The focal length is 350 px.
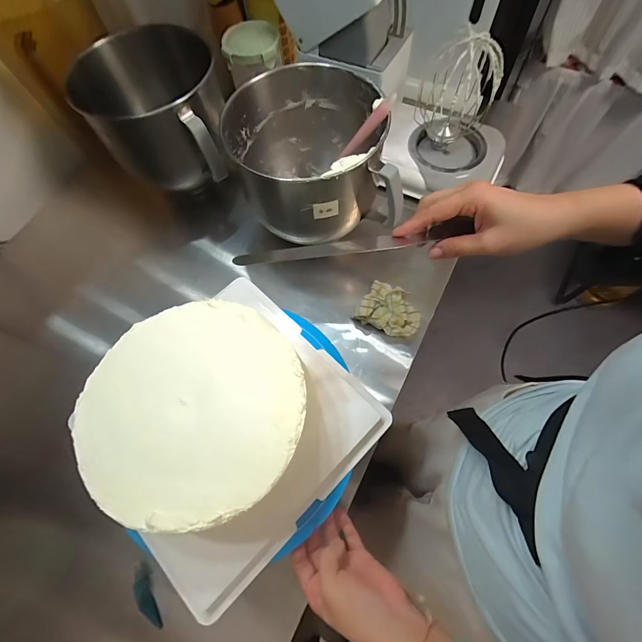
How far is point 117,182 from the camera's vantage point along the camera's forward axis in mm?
803

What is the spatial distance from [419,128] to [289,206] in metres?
0.357

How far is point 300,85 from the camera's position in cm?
52.4

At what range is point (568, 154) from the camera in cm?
121.3

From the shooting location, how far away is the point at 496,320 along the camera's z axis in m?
1.381

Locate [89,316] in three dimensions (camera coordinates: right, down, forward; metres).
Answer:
(-0.995, -0.018, 1.486)

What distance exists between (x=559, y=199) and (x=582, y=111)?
1.110 metres

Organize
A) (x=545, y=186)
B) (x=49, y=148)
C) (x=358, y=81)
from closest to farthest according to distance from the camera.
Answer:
(x=358, y=81)
(x=49, y=148)
(x=545, y=186)

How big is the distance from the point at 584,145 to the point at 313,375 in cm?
136.4

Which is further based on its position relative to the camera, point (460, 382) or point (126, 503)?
point (460, 382)

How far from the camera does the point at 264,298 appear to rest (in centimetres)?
46.0

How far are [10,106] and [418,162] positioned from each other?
2.397 ft

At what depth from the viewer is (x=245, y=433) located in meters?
0.293

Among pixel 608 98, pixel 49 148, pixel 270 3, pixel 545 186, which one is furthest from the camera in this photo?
pixel 545 186

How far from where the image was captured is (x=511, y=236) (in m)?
0.304

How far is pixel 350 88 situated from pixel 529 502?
558mm

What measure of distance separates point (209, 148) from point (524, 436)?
56.8cm

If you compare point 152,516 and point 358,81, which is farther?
point 358,81

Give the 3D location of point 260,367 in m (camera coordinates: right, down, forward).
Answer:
(-0.055, 0.043, 0.314)

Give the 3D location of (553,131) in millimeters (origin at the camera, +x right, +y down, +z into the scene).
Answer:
(771, -628, 1145)

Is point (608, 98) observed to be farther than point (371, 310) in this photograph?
Yes

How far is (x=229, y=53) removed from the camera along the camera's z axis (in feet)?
1.874

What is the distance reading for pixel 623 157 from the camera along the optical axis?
1.191 metres
